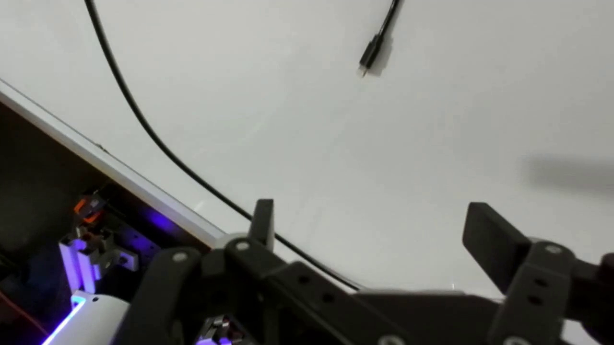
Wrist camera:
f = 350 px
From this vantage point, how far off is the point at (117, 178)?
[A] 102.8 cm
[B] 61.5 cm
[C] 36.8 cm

C

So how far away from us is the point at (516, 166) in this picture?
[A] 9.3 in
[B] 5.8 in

A

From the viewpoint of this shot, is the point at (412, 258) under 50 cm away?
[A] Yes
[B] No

A

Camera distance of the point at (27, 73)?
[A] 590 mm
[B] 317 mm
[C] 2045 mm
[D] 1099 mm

B

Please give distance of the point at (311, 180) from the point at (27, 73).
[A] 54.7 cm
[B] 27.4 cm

B

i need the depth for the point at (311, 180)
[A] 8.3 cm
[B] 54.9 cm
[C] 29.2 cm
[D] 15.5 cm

C

